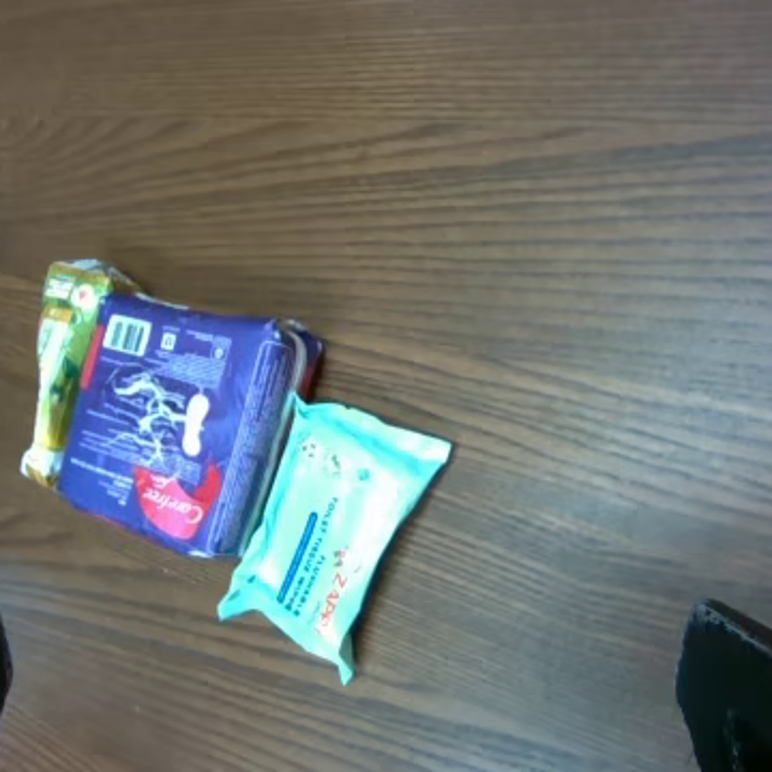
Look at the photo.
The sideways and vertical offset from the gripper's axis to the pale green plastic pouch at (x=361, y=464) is 9 mm to the right and 107 mm down.
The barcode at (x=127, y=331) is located 316 mm from the end effector's fingertips.
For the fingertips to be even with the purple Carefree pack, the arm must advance 252 mm.
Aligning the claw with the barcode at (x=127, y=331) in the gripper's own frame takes 118 mm to the left and 62 mm down.
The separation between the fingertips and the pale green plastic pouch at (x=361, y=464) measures 247 mm.
